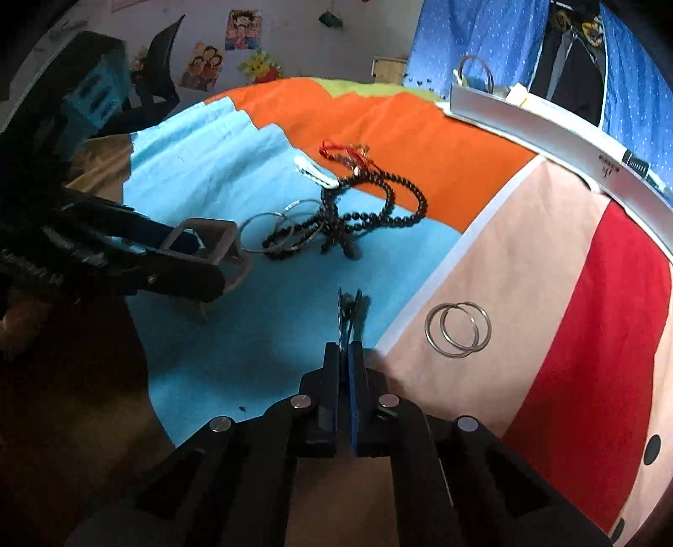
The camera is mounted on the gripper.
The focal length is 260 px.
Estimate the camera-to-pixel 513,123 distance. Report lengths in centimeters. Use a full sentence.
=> Relative to the camera, pixel 513,123 sits at a depth of 17.5 cm.
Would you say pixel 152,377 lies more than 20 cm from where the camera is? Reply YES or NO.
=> NO
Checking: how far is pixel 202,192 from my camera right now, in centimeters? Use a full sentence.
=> Measured from the camera, pixel 202,192 is 19.9 cm away.
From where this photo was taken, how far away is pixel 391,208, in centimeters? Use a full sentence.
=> The range from the camera to pixel 391,208 is 19.8 cm.
